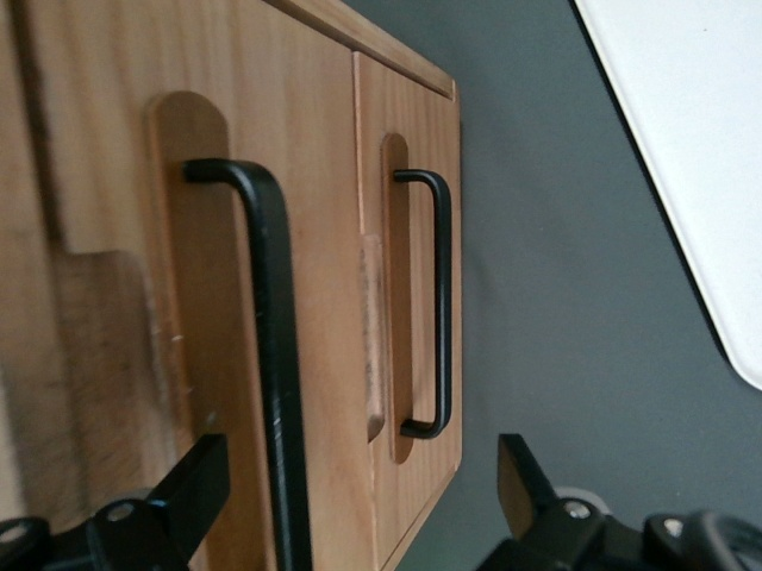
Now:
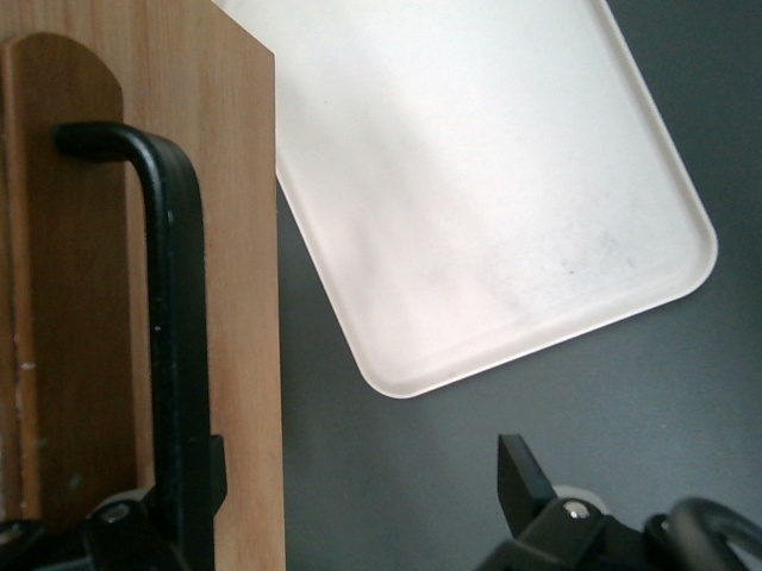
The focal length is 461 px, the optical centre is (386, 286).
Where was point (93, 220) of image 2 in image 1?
moved
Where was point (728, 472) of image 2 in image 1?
out of view
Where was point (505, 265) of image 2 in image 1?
out of view
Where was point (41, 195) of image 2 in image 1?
moved
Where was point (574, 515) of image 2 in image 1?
on the gripper
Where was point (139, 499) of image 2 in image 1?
on the gripper
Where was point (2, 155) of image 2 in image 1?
moved
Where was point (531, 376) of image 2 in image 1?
out of view
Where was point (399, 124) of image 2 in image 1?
out of view
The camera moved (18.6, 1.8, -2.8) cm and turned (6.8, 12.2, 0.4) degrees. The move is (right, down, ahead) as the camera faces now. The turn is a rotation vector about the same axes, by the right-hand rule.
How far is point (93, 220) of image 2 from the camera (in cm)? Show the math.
Match in image 1: it moved, so can't triangulate
Depth by eye ≈ 12.5 cm
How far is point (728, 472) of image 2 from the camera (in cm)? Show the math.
Match in image 1: out of view, so can't triangulate
Depth by eye ≈ 32.2 cm
